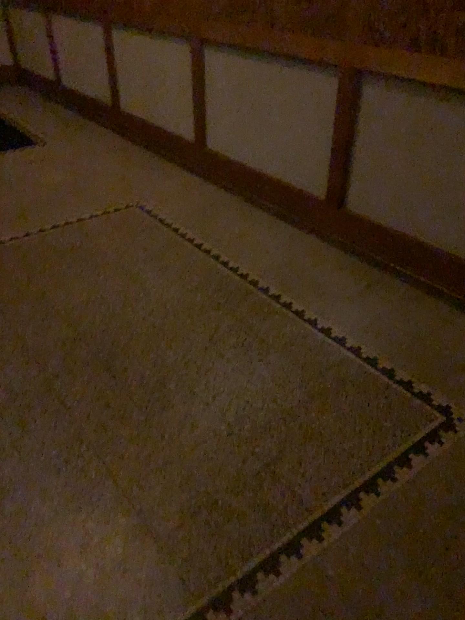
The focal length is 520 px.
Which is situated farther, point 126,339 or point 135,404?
point 126,339

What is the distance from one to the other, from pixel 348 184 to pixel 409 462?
1510mm

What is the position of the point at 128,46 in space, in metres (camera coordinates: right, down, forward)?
(-0.81, -2.01, 4.03)

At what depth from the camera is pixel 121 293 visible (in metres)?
2.42

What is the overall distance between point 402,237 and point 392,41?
2.80 ft

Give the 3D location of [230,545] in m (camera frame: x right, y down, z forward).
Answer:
(0.00, 0.66, 1.40)

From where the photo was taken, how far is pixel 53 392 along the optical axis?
6.22ft

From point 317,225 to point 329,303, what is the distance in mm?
688

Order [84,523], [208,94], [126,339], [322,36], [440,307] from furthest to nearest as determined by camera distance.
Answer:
[208,94] > [322,36] > [440,307] > [126,339] > [84,523]

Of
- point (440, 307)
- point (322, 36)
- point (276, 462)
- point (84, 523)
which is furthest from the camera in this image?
point (322, 36)

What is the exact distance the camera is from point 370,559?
137 centimetres

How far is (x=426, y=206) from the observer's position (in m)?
2.32

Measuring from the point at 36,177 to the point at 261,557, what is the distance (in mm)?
3153

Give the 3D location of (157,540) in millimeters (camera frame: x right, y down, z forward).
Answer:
(-204, 651, 1417)

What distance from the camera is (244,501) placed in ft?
4.97

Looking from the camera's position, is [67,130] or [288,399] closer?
[288,399]

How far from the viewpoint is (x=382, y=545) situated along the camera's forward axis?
55.1 inches

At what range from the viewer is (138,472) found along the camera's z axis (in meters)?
1.60

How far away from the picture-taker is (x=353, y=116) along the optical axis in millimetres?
2469

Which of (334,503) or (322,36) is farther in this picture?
(322,36)

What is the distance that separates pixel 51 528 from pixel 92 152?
3.26 metres

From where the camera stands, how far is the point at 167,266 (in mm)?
2621

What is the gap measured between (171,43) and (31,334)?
2381mm
